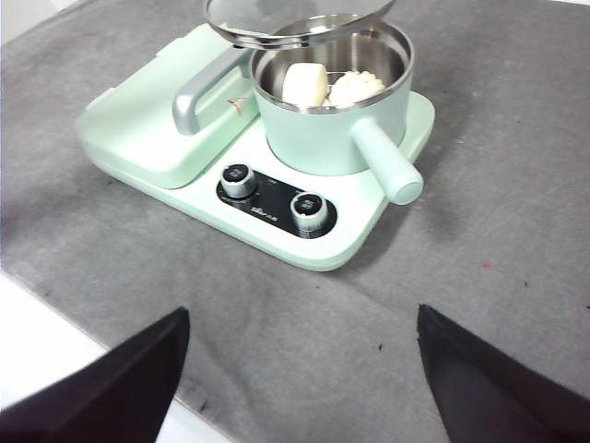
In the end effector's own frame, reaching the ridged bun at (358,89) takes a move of 5 centimeters right, 4 centimeters up and 32 centimeters forward.
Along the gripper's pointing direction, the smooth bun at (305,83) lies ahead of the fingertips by 33 centimeters.
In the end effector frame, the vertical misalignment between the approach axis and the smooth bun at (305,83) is 5 centimeters up.
